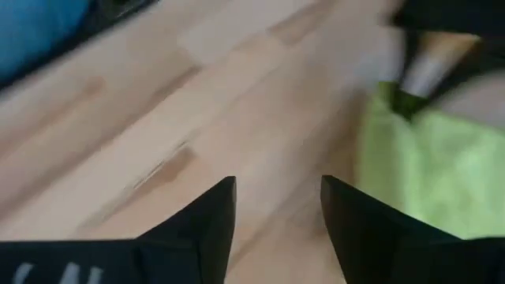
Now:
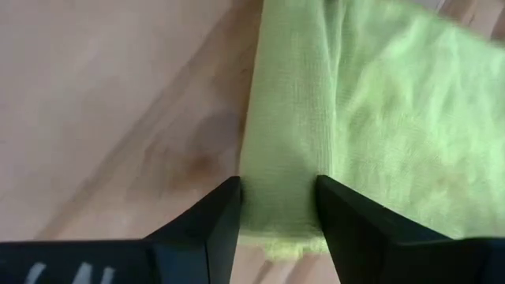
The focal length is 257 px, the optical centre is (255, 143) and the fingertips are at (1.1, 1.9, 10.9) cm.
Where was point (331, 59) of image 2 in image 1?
[415, 171]
